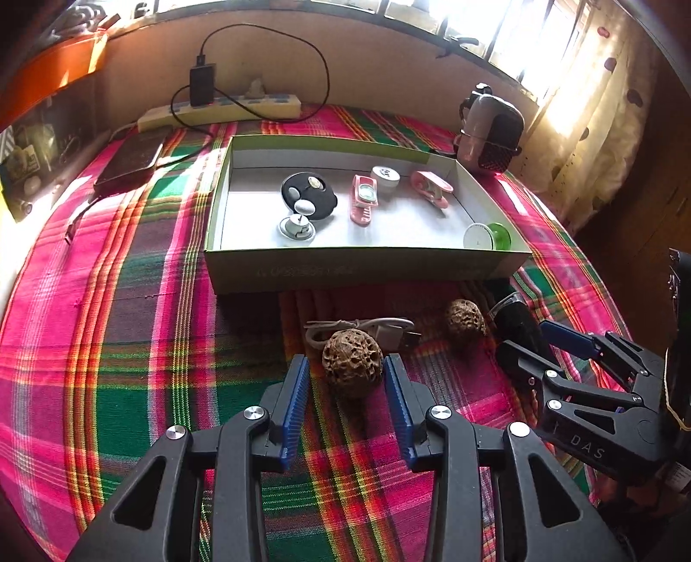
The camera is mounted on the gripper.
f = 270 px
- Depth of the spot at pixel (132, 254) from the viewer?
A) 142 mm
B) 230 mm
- A
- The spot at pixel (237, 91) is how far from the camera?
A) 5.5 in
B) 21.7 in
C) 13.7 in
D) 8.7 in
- C
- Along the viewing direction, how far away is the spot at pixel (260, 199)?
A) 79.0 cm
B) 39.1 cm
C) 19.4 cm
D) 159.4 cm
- C
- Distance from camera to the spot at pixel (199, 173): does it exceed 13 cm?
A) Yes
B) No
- A
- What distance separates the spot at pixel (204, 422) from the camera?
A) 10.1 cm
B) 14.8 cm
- A
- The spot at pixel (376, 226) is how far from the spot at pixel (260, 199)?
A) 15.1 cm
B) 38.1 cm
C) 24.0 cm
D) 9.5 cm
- D
